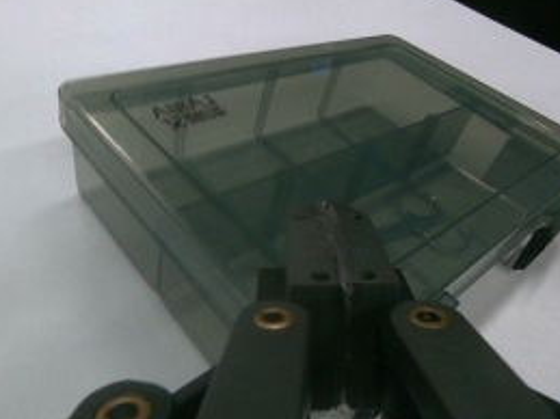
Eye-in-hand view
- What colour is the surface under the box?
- White or pale grey
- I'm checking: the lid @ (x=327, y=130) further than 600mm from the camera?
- No.
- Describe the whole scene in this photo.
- A see-through plastic compartment box with its lid closed sits on a pale, plain surface. A dark gripper with brass-coloured rings at its joints reaches in from the bottom of the view, in front of the box. The top right corner of the view is dark.
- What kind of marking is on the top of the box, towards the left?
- Dark printed or written lettering
